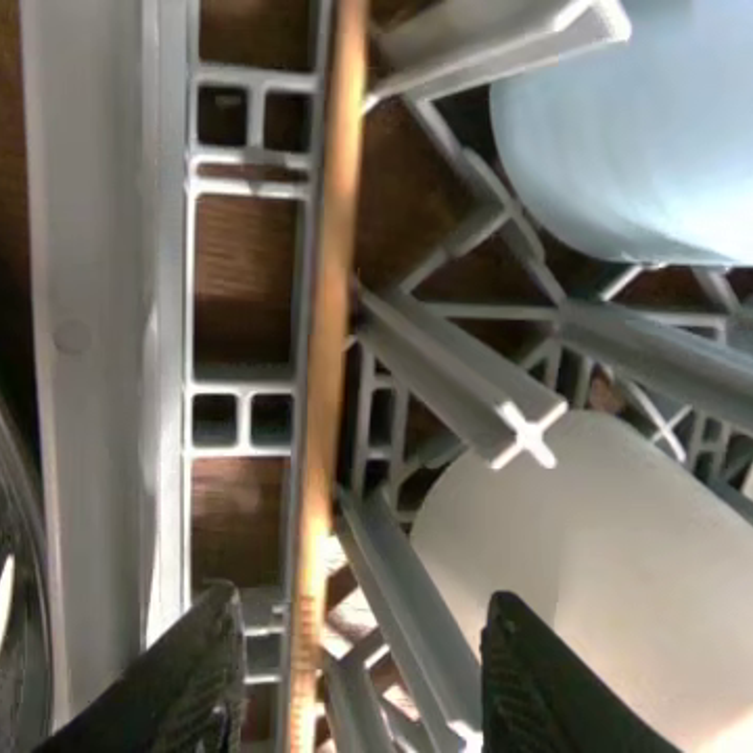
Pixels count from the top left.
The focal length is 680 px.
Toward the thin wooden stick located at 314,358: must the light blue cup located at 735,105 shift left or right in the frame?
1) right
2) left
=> 2) left
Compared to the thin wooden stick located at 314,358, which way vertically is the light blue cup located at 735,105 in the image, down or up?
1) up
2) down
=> 1) up
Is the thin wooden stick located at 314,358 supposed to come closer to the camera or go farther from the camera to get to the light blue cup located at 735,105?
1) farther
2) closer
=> 2) closer
